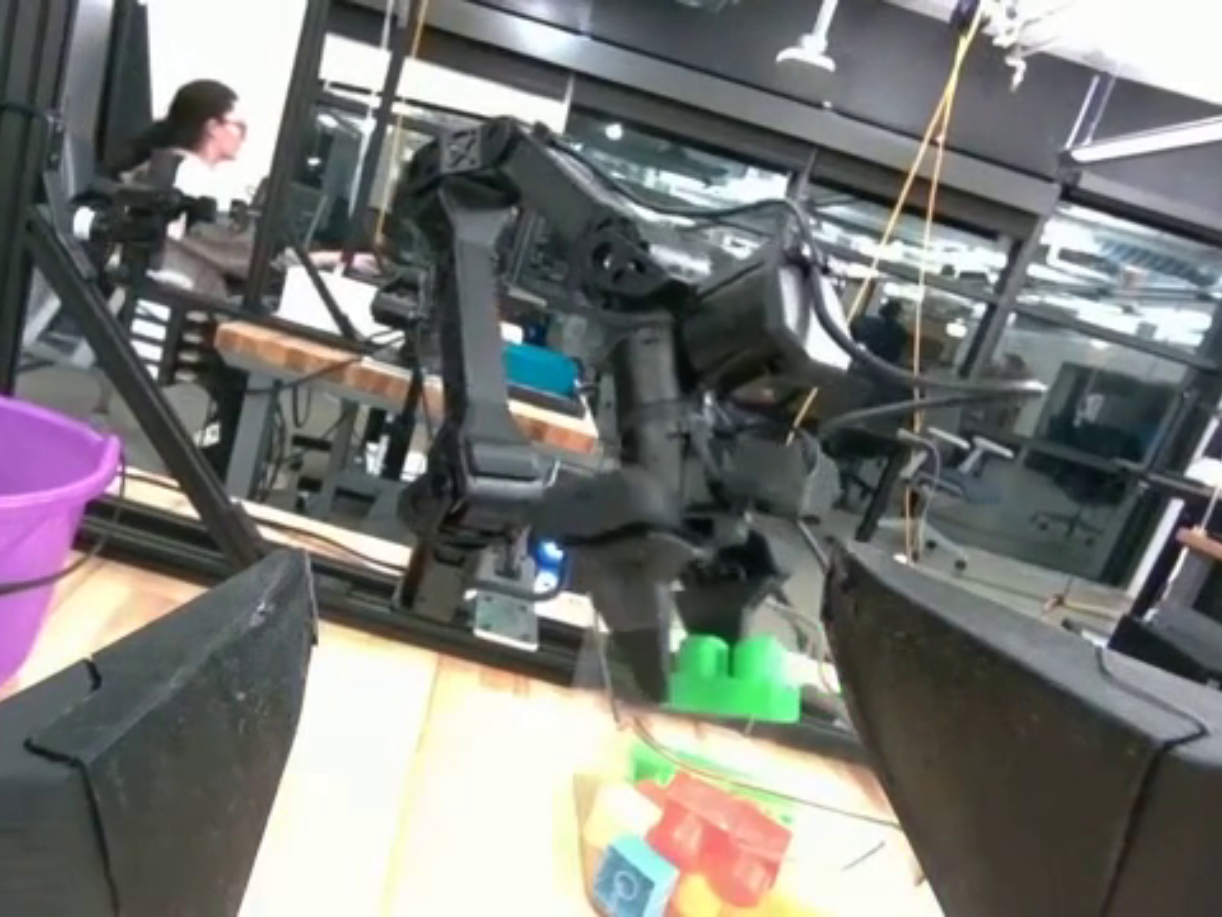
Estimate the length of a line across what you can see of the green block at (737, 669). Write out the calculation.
Physical size ≈ 3.9 cm
Endpoints: (733, 716), (740, 642)
Size in the image = √((740 − 733)² + (716 − 642)²) = 74 px
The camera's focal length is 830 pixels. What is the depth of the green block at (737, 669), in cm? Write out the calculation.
Distance = focal length × physical size / size in the image = 830 × 3.9 / 74 = 43.7 cm
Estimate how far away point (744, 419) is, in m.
0.429
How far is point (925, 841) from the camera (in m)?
0.086
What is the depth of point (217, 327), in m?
1.685
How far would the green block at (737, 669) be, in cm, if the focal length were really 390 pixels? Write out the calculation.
Distance = focal length × physical size / size in the image = 390 × 3.9 / 74 = 20.6 cm
